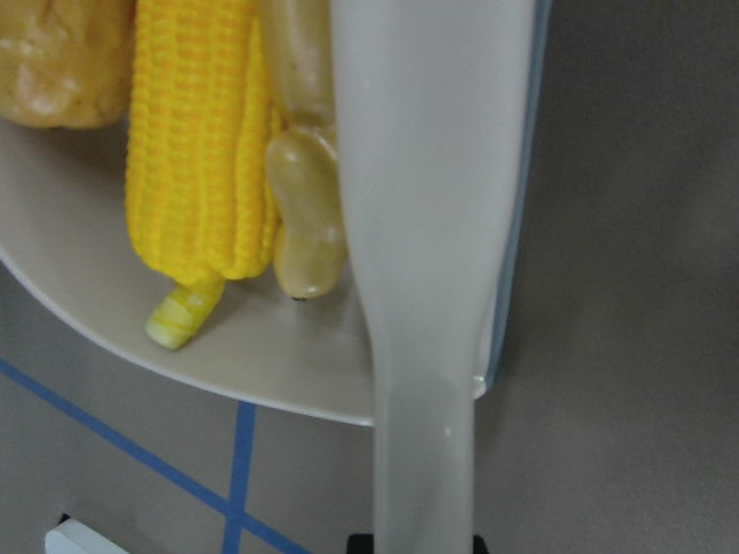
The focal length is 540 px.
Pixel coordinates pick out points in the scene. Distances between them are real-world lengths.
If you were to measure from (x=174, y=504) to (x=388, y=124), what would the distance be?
25.2 cm

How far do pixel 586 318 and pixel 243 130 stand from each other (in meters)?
0.113

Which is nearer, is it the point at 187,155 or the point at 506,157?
the point at 506,157

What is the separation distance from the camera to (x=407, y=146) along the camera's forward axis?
0.113m

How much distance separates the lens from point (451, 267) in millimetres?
119

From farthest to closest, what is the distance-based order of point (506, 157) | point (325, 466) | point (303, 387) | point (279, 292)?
point (325, 466) → point (279, 292) → point (303, 387) → point (506, 157)

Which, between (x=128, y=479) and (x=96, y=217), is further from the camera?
(x=128, y=479)

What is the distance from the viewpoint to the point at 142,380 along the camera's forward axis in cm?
26.9

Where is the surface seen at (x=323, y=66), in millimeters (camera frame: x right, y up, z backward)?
(-12, 52, -133)

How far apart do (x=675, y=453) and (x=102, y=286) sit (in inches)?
7.33

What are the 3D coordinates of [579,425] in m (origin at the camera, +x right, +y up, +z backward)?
(0.066, -0.047, -0.169)

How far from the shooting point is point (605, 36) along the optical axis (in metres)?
0.137

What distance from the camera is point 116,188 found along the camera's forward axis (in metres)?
0.198

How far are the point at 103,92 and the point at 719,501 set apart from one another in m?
0.217

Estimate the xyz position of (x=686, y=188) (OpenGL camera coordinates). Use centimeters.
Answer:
(8.2, 2.3, -13.8)

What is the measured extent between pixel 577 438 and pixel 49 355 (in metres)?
0.281

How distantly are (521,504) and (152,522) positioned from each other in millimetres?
213

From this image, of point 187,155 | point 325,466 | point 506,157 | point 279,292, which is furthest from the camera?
point 325,466

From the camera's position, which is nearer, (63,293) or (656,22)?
(656,22)

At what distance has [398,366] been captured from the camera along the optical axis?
0.123 meters

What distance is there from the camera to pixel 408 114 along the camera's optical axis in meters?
0.111

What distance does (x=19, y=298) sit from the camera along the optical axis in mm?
302

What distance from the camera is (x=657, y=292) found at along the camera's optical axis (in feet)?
0.486
